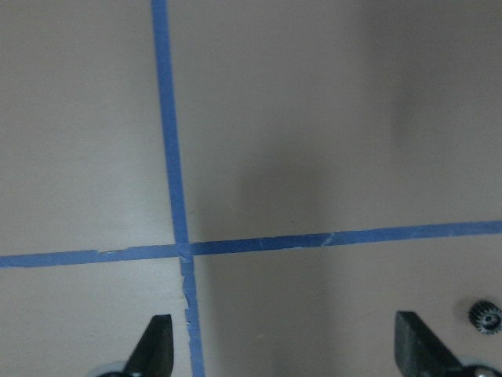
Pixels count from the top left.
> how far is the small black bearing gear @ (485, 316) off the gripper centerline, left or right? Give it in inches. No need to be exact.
right 6in
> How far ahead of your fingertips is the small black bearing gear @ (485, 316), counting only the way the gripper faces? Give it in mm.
~101mm
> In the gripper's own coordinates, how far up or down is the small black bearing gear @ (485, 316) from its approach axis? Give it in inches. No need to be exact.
down 2in
